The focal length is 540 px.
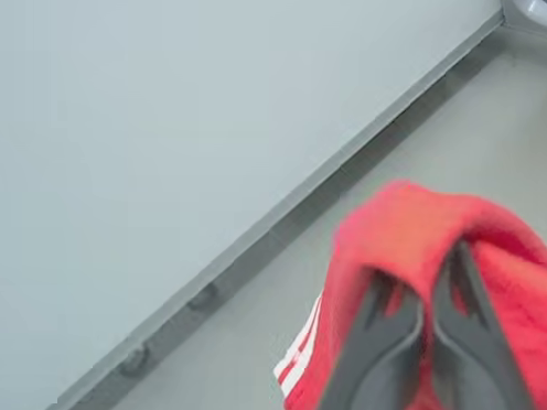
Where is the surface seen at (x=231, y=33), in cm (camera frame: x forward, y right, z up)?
(53.2, -3.7, 16.2)

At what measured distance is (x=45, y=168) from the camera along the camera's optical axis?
500mm

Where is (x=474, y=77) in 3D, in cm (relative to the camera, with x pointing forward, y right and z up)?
(75.7, 29.6, 19.3)

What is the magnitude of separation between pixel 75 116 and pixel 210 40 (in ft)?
0.437

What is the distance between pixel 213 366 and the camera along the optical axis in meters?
0.640

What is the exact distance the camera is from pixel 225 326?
671 mm

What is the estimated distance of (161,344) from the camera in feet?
2.299

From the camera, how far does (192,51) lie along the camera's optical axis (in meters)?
0.520

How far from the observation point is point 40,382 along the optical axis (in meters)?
0.580

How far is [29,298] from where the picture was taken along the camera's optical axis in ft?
1.769

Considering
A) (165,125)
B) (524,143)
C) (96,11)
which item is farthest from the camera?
(524,143)

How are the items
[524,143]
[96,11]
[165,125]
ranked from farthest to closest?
[524,143] → [165,125] → [96,11]

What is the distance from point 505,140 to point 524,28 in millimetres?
171

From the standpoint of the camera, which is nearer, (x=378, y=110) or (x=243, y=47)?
(x=243, y=47)

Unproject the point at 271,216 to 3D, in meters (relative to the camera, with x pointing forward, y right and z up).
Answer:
(0.650, 0.001, -0.013)

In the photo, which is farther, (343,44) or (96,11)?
(343,44)

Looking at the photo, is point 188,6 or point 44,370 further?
point 44,370

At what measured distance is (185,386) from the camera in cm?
64.1

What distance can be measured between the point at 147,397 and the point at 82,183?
10.86 inches

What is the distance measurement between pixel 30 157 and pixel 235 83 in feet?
0.618

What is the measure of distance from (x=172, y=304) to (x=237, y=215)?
12.0 cm

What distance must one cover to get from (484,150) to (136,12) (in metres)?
0.428

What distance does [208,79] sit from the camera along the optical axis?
54.0 centimetres
